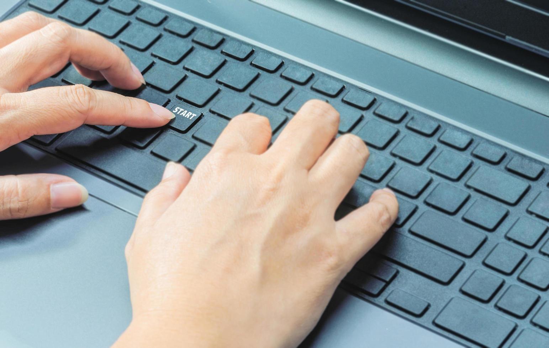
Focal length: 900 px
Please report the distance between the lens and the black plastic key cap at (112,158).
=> 41.0 centimeters
